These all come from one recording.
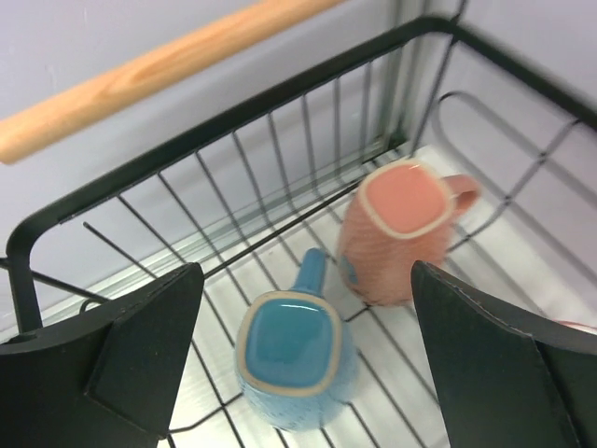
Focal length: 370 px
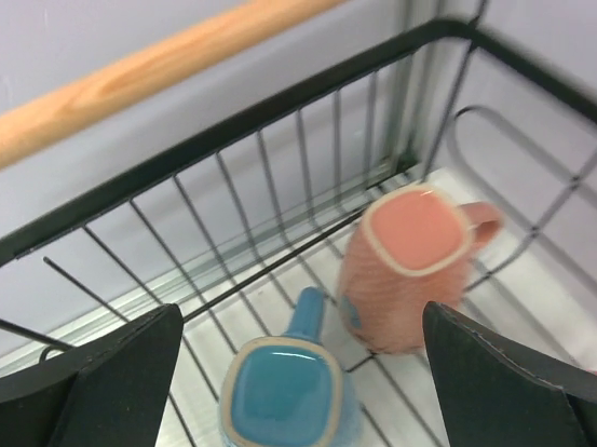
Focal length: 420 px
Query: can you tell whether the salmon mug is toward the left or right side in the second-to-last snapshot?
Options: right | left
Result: right
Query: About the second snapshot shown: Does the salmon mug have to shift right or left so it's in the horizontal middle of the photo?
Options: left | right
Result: left
